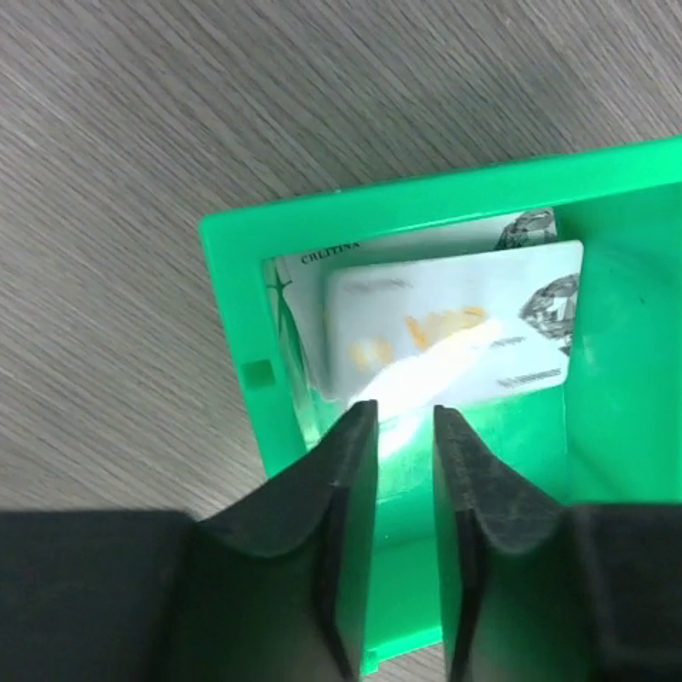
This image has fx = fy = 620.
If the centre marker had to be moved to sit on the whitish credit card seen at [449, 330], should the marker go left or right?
right
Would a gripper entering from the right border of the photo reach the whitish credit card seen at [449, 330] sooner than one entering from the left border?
yes
